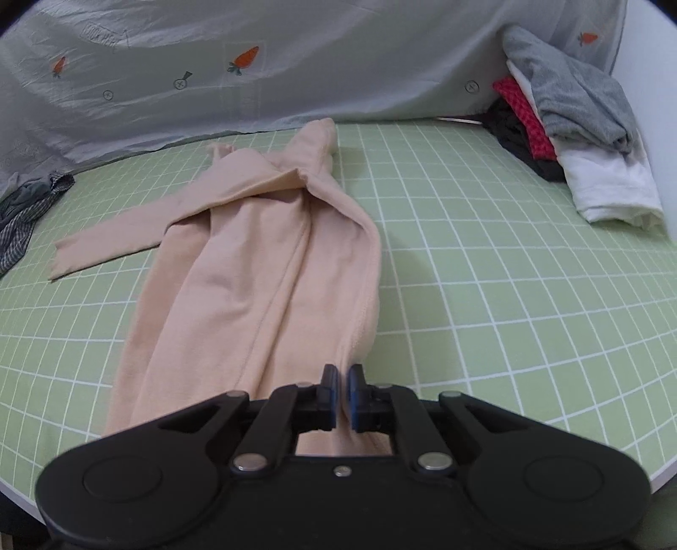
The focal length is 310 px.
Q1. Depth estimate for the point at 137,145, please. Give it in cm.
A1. 52.1 cm

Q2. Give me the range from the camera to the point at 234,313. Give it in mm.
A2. 241 mm

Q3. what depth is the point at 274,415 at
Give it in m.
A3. 0.076 m

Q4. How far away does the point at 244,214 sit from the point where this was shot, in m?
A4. 0.293 m

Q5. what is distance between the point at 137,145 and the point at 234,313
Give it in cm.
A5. 57.2 cm

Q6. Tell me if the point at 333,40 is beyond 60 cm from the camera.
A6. No

